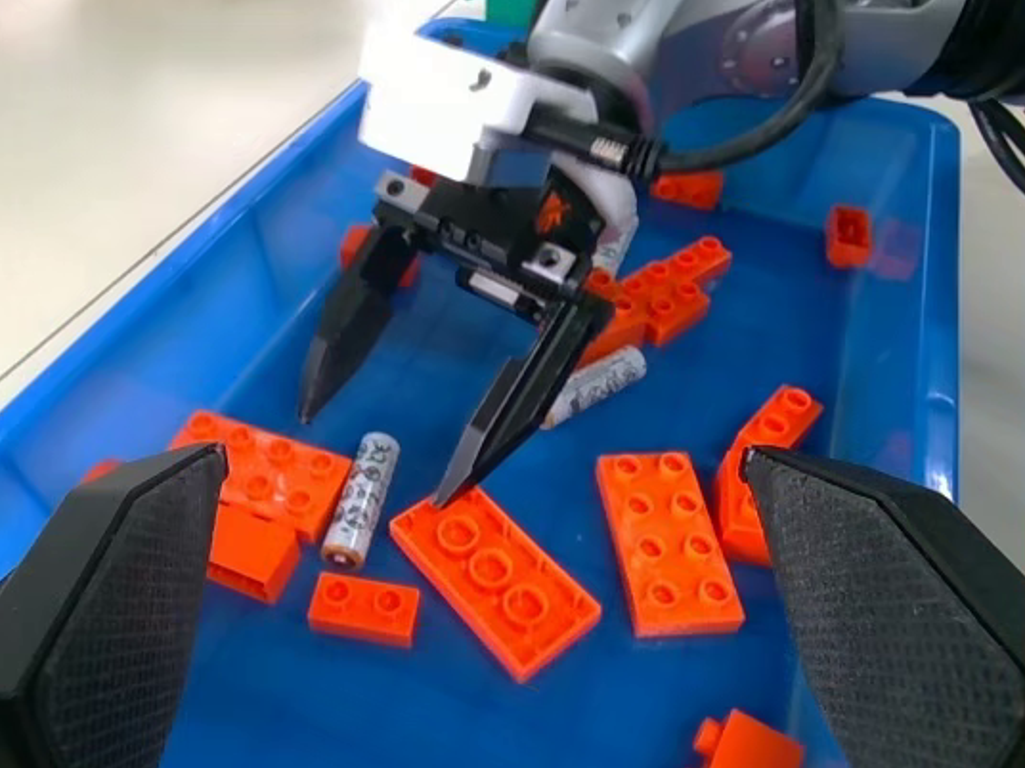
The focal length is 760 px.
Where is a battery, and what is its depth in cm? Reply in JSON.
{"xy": [362, 501], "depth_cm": 23.0}
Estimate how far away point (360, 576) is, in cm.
22.7
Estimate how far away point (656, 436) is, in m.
0.260
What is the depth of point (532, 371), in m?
0.220
